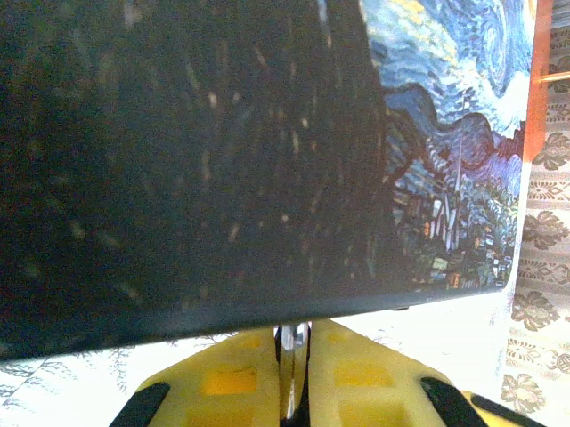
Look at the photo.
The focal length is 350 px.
Q1. Compare the spot at 361,371 with the spot at 73,208: which one is closer to the camera?
A1. spot at 73,208

